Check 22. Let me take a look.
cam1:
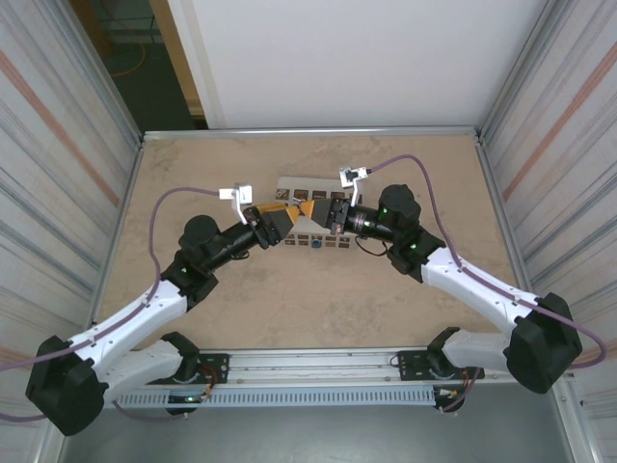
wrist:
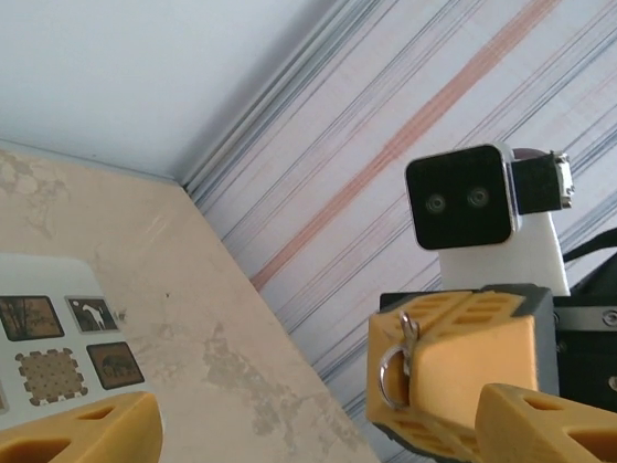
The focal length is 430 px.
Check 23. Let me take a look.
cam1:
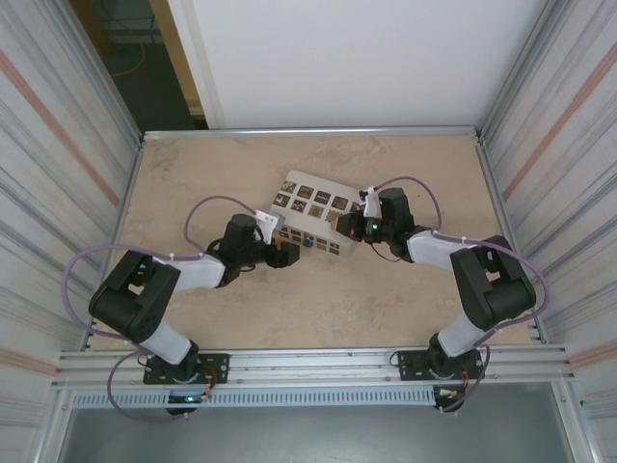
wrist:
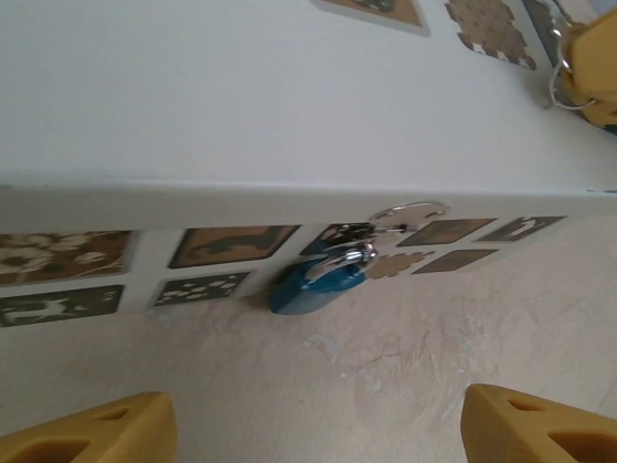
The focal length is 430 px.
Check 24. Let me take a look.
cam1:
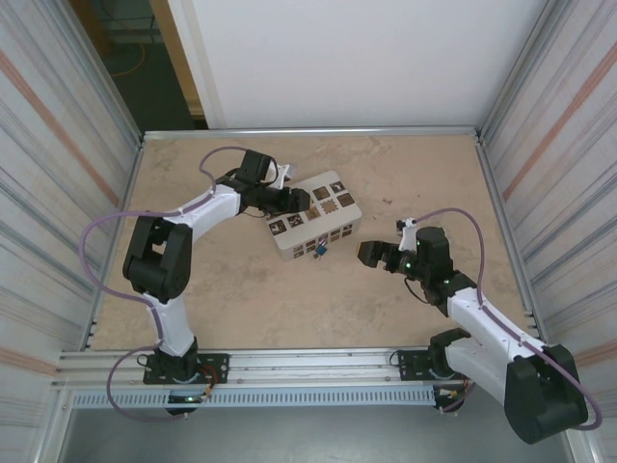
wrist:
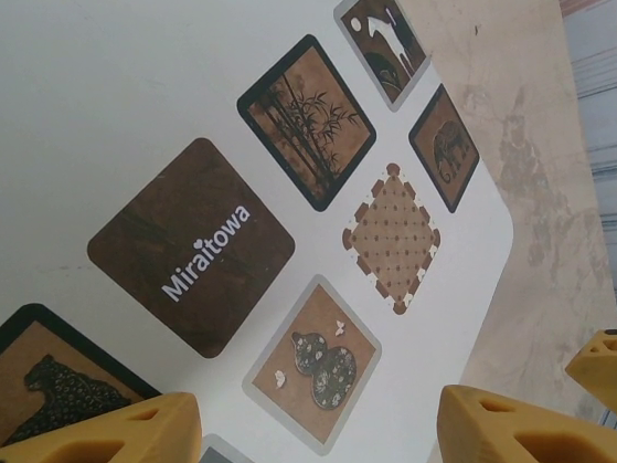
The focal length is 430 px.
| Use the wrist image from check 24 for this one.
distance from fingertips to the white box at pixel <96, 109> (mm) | 77 |
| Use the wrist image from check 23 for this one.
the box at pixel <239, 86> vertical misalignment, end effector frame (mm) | 64 up |
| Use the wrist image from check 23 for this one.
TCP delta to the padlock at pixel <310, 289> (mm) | 1 left, 3 up, 44 forward |
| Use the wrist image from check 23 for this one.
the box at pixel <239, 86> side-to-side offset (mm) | 15 left |
